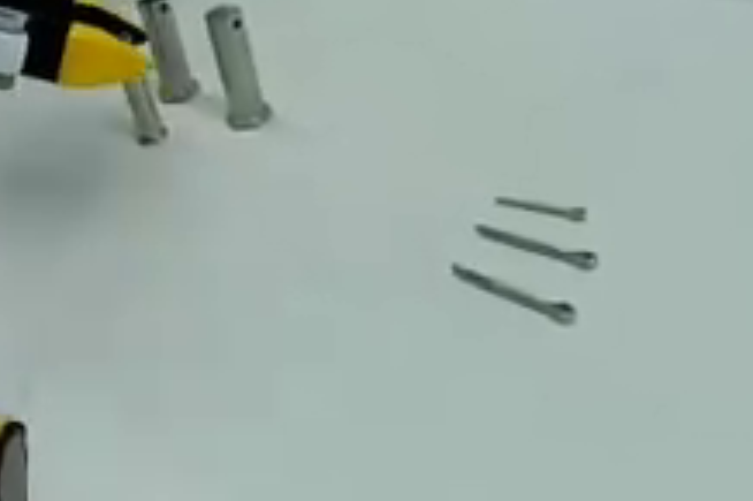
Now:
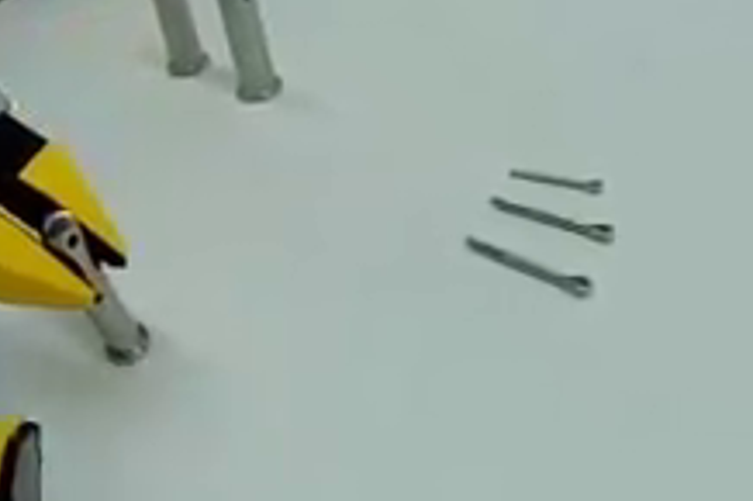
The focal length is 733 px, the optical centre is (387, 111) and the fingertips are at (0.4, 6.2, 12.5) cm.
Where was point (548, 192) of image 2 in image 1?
[532, 219]
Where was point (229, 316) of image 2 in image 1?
[218, 342]
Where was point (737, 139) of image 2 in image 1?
[721, 164]
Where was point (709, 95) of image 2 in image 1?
[694, 119]
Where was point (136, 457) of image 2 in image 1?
[123, 473]
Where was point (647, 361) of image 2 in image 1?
[631, 384]
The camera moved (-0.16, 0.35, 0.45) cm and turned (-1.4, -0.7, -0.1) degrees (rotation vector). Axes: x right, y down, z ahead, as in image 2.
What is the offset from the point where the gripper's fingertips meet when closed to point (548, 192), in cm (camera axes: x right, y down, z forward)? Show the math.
In image 1: (532, 219)
Lens distortion: small
With the camera's turn undone = (532, 219) rotated by (1.4, 0.7, 0.1) degrees = (541, 201)
Shift in y = 201 − 192 = 9 px, too small to triangulate
Depth by eye ≈ 29.4 cm
Right of the camera ≈ 6.6 cm
Down from the camera ≈ 3.3 cm
From the fingertips = (right, down, depth) − fingertips = (6.6, 3.3, 29.4) − (0.4, 6.2, 12.5) = (6.2, -2.9, 16.9) cm
Is that point where the fingertips would close? no
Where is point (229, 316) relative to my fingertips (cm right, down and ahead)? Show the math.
In image 1: (218, 342)
Lens distortion: too large to triangulate
Depth by eye ≈ 26.0 cm
Right of the camera ≈ -5.9 cm
Down from the camera ≈ 7.6 cm
From the fingertips = (right, down, depth) − fingertips = (-5.9, 7.6, 26.0) − (0.4, 6.2, 12.5) = (-6.3, 1.4, 13.5) cm
Is that point where the fingertips would close? no
